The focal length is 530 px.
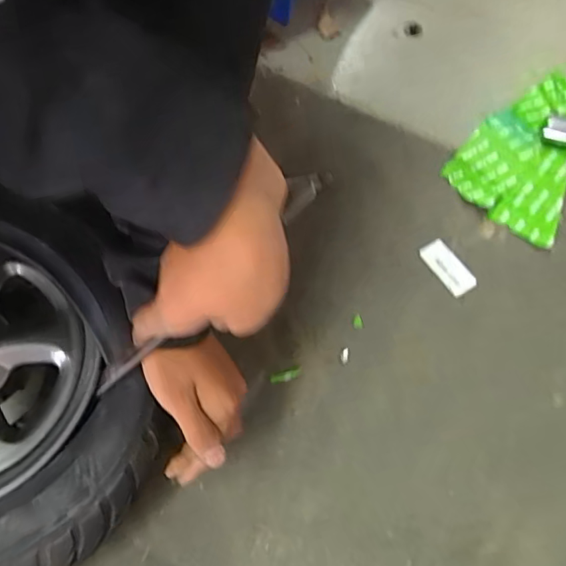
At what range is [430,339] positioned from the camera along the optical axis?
561 millimetres

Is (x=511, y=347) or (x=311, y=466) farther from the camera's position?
(x=511, y=347)

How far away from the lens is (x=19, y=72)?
19.4cm

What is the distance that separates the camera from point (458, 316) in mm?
584

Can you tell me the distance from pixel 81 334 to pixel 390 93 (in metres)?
0.516

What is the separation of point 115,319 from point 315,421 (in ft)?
0.702

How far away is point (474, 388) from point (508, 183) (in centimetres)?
24.7

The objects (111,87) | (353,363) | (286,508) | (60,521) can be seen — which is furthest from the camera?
(353,363)

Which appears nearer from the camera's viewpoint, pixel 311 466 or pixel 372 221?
pixel 311 466

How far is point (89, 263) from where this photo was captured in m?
0.419

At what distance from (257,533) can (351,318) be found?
0.226 metres

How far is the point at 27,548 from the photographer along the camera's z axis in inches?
14.31

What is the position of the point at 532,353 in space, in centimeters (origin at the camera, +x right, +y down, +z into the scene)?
(24.8, 7.1, 57.6)

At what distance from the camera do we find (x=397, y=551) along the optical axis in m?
0.476

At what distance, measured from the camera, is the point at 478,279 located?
59.9 cm

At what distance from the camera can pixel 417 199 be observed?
0.642 metres

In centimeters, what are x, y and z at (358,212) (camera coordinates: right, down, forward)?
(8.3, -8.3, 63.0)

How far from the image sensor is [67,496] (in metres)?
0.374

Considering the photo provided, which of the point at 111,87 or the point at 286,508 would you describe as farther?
the point at 286,508

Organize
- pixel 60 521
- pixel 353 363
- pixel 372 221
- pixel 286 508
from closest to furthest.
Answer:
pixel 60 521
pixel 286 508
pixel 353 363
pixel 372 221

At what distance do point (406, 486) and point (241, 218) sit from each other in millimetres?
366

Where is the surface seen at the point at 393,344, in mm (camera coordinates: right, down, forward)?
(107, 62, 552)

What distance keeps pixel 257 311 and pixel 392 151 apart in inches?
18.29
